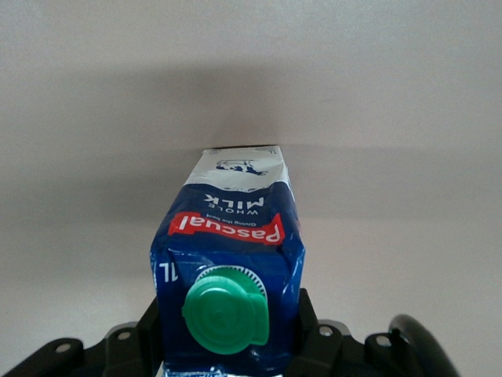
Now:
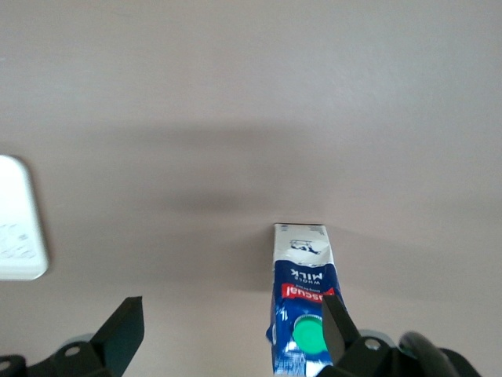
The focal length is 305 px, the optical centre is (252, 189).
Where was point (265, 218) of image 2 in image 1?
[189, 143]
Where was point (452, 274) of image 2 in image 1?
[468, 207]
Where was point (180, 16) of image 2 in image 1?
out of view
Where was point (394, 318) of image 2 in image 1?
[385, 271]
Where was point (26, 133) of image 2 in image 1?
out of view
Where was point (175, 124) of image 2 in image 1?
out of view
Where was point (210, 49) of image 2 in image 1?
out of view
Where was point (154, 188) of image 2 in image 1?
[6, 108]
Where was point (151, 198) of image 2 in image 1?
[6, 124]
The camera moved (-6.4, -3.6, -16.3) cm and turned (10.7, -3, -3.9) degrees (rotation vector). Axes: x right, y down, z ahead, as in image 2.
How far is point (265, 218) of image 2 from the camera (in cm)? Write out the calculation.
Match in image 1: (189, 143)
Lens distortion: small
With the camera's turn undone = (189, 143) rotated by (-10.7, 3, 3.9) degrees = (207, 197)
Disparity in x = 207 − 265 = -58 px
Pixels from centre = 207 − 252 = -45 px
Depth = (focal length × move right − pixels from centre × move ahead) ÷ disparity = (305 × (-6.4) − (-45) × (-16.3)) ÷ (-58) = (-1952 − 733.5) ÷ (-58) = -2685.5 ÷ (-58) = 46.3 cm
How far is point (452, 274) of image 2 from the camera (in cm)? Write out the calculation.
Match in image 1: (468, 207)
Lens distortion: small
With the camera's turn undone = (468, 207) rotated by (-10.7, 3, 3.9) degrees = (497, 284)
Disparity in x = 497 − 452 = 45 px
Pixels from centre = 497 − 252 = 245 px
Depth = (focal length × move right − pixels from centre × move ahead) ÷ disparity = (305 × (-6.4) − 245 × (-16.3)) ÷ 45 = (-1952 − (-3993.5)) ÷ 45 = 2041.5 ÷ 45 = 45.4 cm
